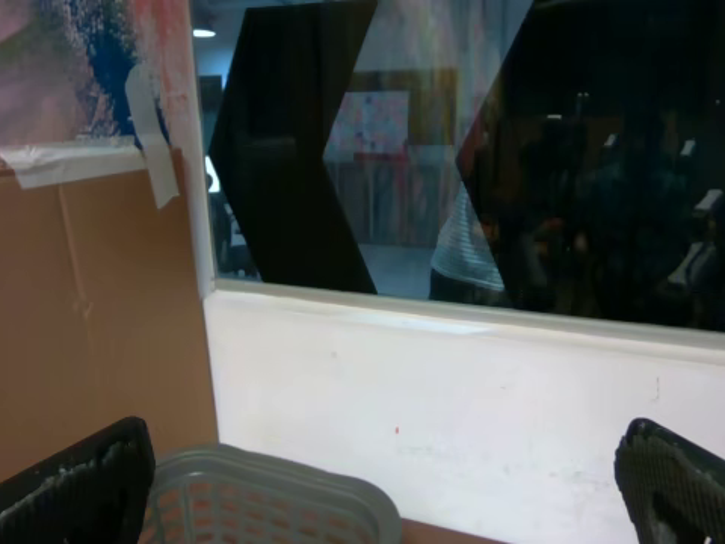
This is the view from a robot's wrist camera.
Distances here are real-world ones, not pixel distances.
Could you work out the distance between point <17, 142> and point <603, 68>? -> 0.670 meters
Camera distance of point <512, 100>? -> 0.628 meters
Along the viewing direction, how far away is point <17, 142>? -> 0.529 meters
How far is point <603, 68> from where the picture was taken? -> 0.582 meters
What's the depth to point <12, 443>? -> 0.548 meters
